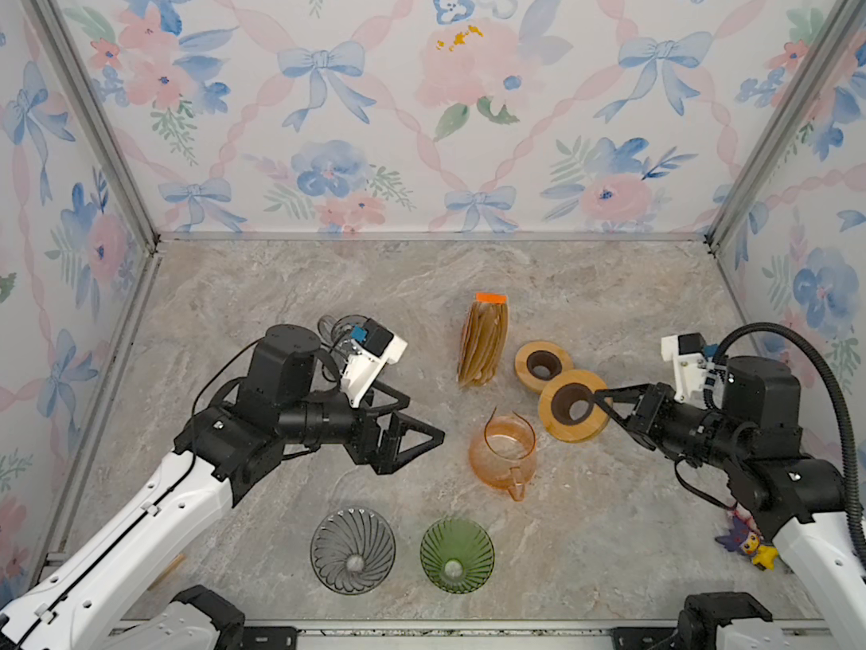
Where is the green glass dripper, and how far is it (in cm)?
(456, 556), 82.1 cm
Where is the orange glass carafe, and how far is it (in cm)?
(498, 460), 95.2 cm
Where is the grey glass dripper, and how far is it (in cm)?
(354, 550), 82.3 cm
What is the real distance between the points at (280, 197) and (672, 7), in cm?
77.1
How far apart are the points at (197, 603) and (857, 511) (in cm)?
65.7
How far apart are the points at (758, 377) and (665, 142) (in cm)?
66.6
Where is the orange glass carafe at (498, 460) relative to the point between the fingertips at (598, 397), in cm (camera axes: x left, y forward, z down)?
10.0, 17.6, 13.0
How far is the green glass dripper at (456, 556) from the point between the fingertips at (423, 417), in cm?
24.4
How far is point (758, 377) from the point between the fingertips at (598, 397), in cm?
21.8
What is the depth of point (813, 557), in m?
0.502
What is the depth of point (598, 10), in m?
0.933
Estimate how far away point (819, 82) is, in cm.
98.2
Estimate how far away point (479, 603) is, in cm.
80.3
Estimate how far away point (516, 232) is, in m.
1.291
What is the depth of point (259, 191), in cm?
120.2
